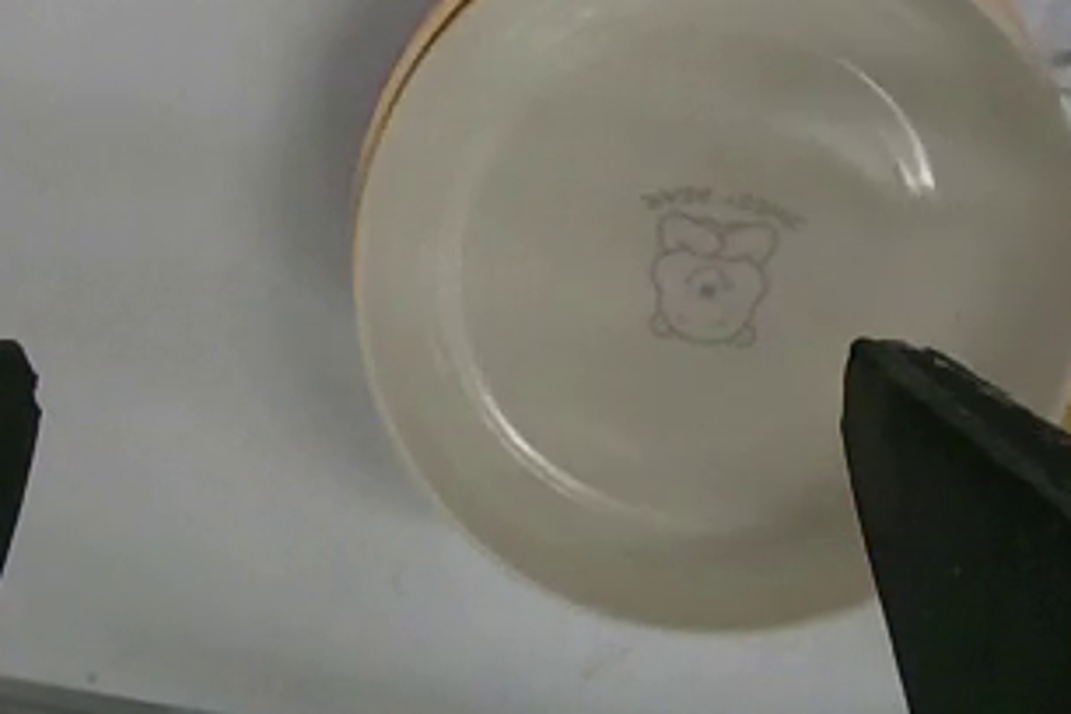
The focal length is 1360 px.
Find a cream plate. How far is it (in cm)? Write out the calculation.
Position in the image: (719, 145)
Endpoints: (444, 506), (977, 10)
Span in pixels = sqrt((977 - 444)**2 + (506 - 10)**2) = 728 px
Actual span ~ 20.5 cm
Distance = focal length * actual span / span in pixels = 1360 * 20.5 / 728 = 38.3 cm
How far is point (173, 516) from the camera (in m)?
0.440
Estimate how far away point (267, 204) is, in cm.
41.5
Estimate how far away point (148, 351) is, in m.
0.425
